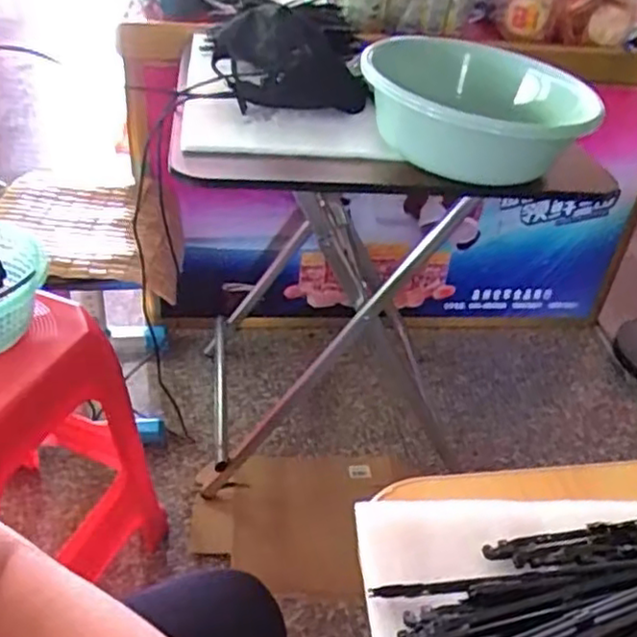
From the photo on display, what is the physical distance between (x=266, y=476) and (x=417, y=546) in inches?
37.86

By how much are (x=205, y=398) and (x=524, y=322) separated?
0.87 metres

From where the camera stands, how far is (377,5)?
1.31 metres

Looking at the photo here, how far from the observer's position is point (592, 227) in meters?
1.64

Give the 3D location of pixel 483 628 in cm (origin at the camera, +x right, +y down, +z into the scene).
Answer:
(8.1, 15.2, 33.8)

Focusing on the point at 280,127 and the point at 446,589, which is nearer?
the point at 446,589

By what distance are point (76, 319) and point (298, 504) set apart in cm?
57.6

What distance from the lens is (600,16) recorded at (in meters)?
1.38

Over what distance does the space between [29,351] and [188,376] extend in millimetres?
663

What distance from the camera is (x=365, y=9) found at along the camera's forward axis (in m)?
1.30

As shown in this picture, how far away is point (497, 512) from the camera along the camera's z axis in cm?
41.3

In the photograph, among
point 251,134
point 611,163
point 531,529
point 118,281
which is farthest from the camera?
point 611,163

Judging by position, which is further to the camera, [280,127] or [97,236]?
[97,236]

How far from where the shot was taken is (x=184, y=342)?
161.2cm

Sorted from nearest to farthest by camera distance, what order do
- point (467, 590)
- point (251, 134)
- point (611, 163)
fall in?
point (467, 590)
point (251, 134)
point (611, 163)

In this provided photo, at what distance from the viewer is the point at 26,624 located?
11.65 inches

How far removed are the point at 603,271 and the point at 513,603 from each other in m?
1.55

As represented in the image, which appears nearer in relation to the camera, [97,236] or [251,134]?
[251,134]

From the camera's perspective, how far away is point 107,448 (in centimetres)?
114.7

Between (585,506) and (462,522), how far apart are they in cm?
8.0

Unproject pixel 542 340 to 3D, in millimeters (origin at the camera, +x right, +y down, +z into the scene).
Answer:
(579, 57, 1779)

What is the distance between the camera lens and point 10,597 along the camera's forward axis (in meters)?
0.30

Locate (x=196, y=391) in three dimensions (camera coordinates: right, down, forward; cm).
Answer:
(-26.8, 16.0, 150.6)
